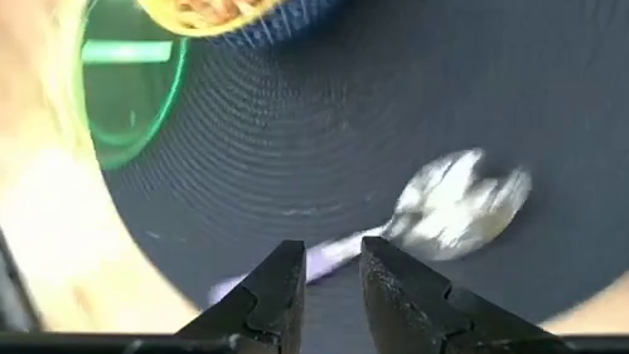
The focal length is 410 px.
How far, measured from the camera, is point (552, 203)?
5.89 inches

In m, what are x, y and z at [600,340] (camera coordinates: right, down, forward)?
(0.024, 0.014, 0.035)

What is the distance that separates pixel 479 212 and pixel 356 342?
78mm

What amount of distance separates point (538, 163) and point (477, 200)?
2.5 centimetres

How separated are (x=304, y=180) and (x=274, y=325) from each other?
14.2 centimetres

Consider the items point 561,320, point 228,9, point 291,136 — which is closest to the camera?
point 561,320

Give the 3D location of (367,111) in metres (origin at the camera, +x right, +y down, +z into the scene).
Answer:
(0.024, -0.030, 0.189)

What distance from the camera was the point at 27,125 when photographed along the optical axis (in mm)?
357

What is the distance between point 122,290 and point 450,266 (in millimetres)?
216

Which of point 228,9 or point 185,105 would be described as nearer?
point 228,9

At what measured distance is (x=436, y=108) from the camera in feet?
0.567

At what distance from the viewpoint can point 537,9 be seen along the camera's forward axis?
0.515 ft

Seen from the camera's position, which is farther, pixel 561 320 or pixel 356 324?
pixel 356 324

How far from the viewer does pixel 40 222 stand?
0.336m

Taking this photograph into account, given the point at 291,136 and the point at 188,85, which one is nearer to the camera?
the point at 291,136

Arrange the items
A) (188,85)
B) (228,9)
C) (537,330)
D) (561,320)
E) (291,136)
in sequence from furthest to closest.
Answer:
(188,85) > (291,136) > (228,9) > (561,320) > (537,330)

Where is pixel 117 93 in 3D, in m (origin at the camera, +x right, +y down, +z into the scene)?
(-0.140, -0.059, 0.286)

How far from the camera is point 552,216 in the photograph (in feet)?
0.490

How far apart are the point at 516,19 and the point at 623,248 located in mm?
91

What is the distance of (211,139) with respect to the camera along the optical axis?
0.236m

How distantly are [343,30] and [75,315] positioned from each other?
0.923ft

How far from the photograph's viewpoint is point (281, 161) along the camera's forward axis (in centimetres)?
21.0

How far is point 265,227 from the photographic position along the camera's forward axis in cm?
21.2
